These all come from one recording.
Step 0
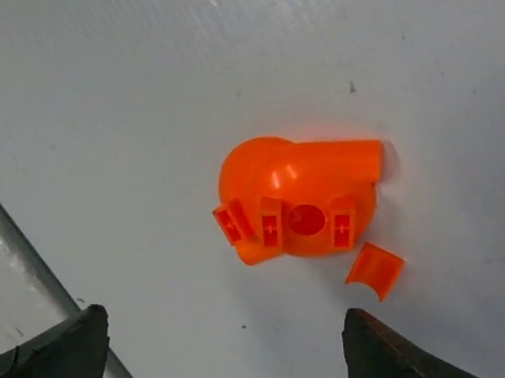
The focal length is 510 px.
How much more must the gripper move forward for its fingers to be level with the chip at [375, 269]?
Close to 35 mm.
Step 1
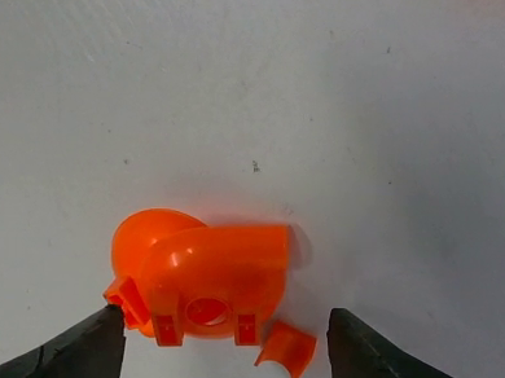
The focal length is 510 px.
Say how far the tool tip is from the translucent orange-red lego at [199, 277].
I'd put it at 14 mm.
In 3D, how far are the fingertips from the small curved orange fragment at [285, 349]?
The gap is 34 mm.
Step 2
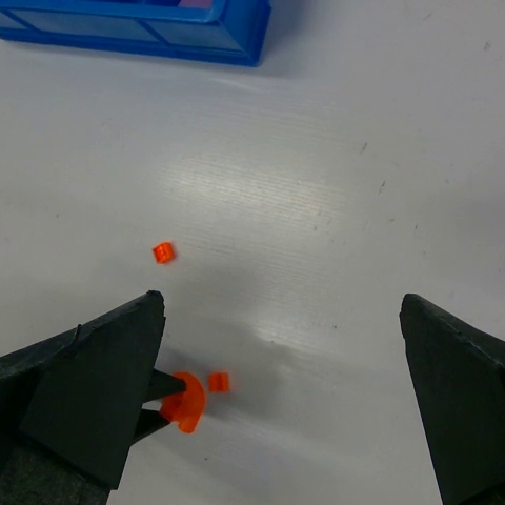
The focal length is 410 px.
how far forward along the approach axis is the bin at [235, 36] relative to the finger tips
Approx. 261 mm.
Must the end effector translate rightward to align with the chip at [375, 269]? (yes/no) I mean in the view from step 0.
Yes.
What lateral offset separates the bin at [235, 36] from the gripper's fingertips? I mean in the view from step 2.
45 mm left.
